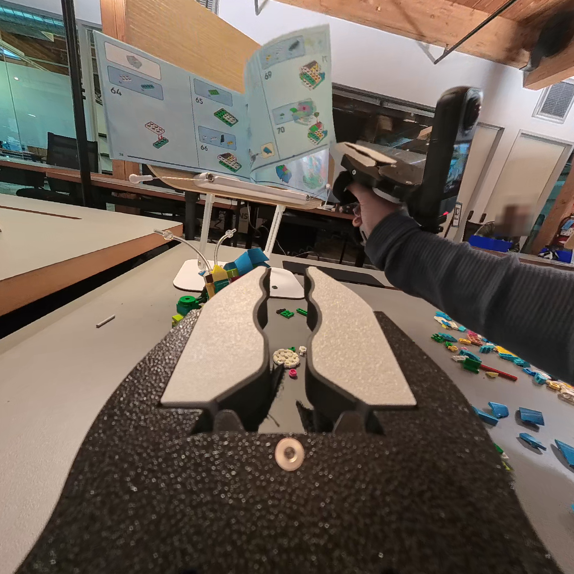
(1) Report the point-to-point distance between the small pink stud @ (293,372) and the instruction booklet @ (174,114). (Unit: millimeters) No need to be exact. Reply in plain English.
Solution: Straight-line distance, the small pink stud @ (293,372) to the instruction booklet @ (174,114): 343 mm.
(2) The round tan plate @ (286,356) — depth (millimeters)? No need to be exact. Use a full sentence.
Solution: Seen from the camera, the round tan plate @ (286,356) lies at a depth of 255 mm.
(3) whats closer to the camera the white stand @ (248,189) or the part-built model @ (226,273)
Use a full sentence.
Solution: Measured from the camera, the closer of the white stand @ (248,189) and the part-built model @ (226,273) is the part-built model.
(4) Find which of the instruction booklet @ (174,114) and the worktop @ (77,372) lies farther from the camera. Use a full sentence.
Solution: Given the instruction booklet @ (174,114) and the worktop @ (77,372), the farther one from the lens is the instruction booklet.
(5) Can you tell me which is farther away, the surface at (151,44) or the small pink stud @ (293,372)? Use a full sentence.
Solution: Of the two, the surface at (151,44) and the small pink stud @ (293,372), the farther is the surface at (151,44).
